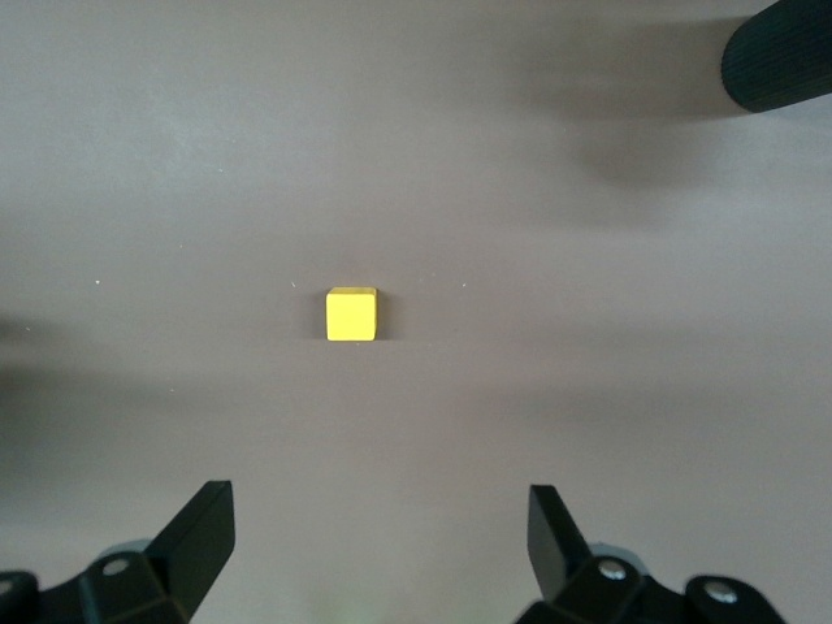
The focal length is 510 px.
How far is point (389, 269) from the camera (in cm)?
56.1
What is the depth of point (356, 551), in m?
0.63
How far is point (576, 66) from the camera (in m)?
0.52
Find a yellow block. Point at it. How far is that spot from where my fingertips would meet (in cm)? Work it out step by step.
Where the fingertips would meet: at (386, 497), depth ≈ 16.4 cm
Yellow block: at (351, 315), depth ≈ 51.9 cm
Ahead = object depth − fingertip depth = 51.9 − 16.4 = 35.5 cm
Right of the fingertips ≈ -5.9 cm
Down from the fingertips ≈ -5.9 cm
Total distance = √(ahead² + right² + down²) = √(35.5² + (-5.9)² + (-5.9)²) = 36.5 cm
